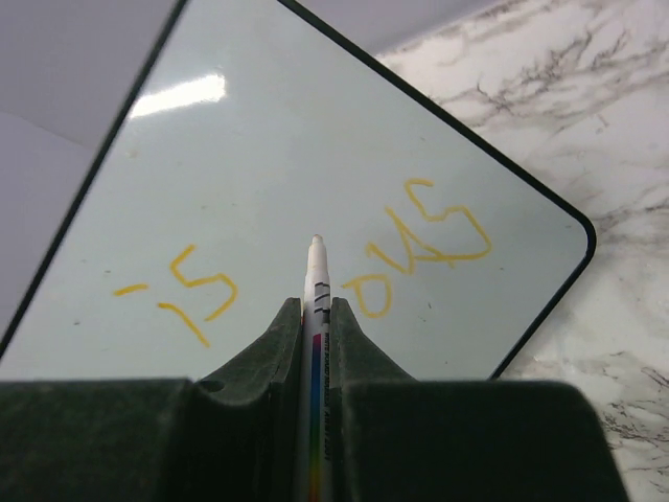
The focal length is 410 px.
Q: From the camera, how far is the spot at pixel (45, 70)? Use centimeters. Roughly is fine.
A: Somewhere near 60 centimeters.
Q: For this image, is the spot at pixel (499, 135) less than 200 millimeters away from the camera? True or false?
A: false
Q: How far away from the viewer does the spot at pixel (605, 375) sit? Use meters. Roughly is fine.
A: It's about 0.27 meters away.
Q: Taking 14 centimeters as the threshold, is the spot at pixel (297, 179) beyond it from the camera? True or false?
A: true
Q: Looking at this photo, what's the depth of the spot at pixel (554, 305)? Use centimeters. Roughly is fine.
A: 28 centimeters from the camera.
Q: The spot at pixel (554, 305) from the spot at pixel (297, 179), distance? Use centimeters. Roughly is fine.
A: About 19 centimeters.
